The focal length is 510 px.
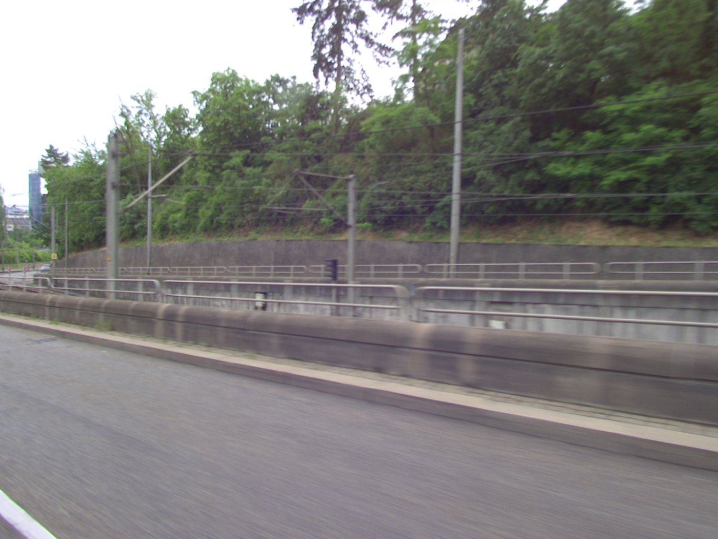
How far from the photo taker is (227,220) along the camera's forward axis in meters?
39.2

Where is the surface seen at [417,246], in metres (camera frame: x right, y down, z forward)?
(2.87, -1.13, 25.72)

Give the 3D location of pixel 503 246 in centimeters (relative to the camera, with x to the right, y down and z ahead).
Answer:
(636, -100, 2302)

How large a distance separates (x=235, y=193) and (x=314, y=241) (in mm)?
13733

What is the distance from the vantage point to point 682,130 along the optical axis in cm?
2175

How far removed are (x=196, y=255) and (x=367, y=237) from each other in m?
16.3

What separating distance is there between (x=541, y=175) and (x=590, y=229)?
10.3 ft

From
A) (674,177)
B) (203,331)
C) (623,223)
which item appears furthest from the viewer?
(623,223)

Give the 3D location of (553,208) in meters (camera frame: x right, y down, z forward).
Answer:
(8.74, -2.72, 23.76)

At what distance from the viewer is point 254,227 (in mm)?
37422

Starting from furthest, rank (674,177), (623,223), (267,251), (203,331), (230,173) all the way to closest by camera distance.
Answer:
1. (230,173)
2. (267,251)
3. (623,223)
4. (674,177)
5. (203,331)

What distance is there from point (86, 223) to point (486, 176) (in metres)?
56.8

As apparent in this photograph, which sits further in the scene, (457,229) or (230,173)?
(230,173)

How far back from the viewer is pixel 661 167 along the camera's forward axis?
20.7 meters

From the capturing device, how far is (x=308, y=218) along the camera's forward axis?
34260 mm

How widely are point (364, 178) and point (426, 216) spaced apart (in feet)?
21.0

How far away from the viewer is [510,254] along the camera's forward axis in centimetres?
2278

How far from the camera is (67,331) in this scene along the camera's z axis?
10130 mm

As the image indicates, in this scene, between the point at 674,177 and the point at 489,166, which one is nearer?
the point at 674,177

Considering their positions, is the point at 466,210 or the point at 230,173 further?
the point at 230,173

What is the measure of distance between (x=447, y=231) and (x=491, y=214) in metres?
2.31

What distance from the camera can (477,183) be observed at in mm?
24132

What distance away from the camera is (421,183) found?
26836mm
